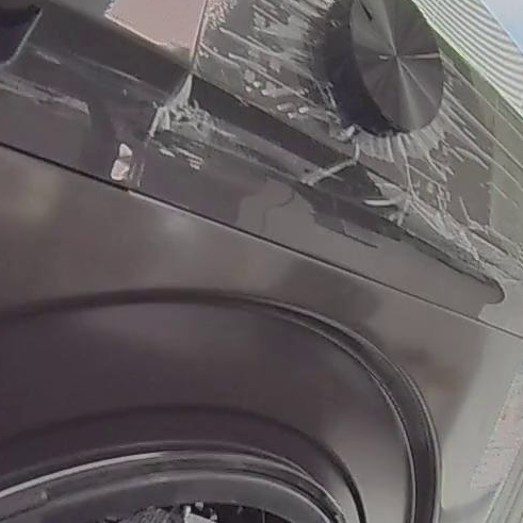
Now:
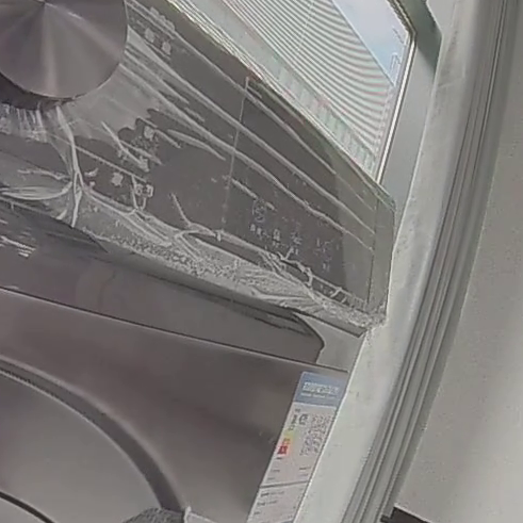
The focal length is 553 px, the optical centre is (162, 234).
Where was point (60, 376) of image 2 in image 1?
[376, 345]
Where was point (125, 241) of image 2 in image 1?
[429, 237]
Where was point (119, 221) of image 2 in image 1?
[428, 221]
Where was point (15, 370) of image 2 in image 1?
[350, 339]
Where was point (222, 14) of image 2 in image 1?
hidden
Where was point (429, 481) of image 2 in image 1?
out of view
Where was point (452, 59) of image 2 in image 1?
out of view
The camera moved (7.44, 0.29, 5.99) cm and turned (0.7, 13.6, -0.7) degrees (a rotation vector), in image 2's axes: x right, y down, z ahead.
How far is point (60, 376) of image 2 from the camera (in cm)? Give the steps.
Match in image 1: (376, 345)
Lens distortion: too large to triangulate
Depth by eye: about 19.4 cm
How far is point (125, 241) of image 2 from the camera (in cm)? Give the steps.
Match in image 1: (429, 237)
Lens distortion: too large to triangulate
Depth by eye: about 19.5 cm
